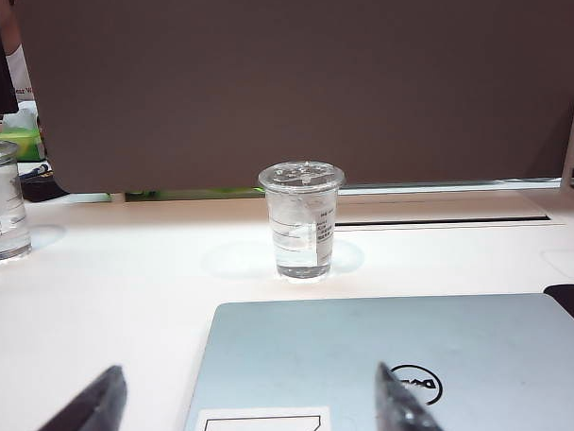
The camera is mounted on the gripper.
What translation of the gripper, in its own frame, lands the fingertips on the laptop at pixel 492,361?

Right 16.7cm; down 18.9cm; forward 17.5cm.

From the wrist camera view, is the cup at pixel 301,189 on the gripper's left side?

Nope.

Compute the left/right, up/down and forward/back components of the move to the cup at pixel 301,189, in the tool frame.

Right 1.9cm; down 11.9cm; forward 33.5cm.

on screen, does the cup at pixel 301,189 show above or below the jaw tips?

Above.

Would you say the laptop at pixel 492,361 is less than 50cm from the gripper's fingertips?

Yep.

